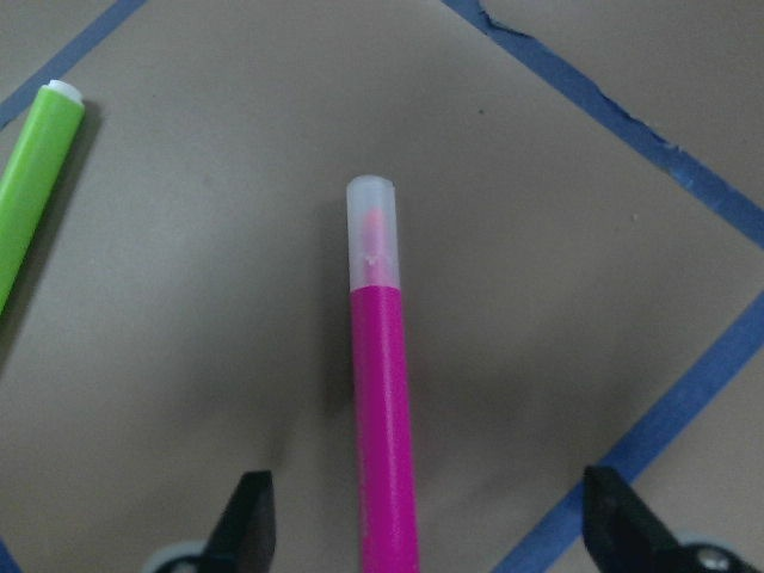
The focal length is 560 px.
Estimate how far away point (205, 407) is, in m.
0.18
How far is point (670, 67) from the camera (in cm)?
18.1
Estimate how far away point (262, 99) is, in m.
0.20
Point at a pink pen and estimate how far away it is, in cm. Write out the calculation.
Location: (386, 466)
Edge pixels: (355, 375), (406, 373)
Apparent size = √((406 − 355)² + (375 − 373)²) = 51 px
Real size ≈ 1.5 cm
Distance from the camera = focal length × real size ÷ apparent size = 560 × 1.5 ÷ 51 = 16.5 cm
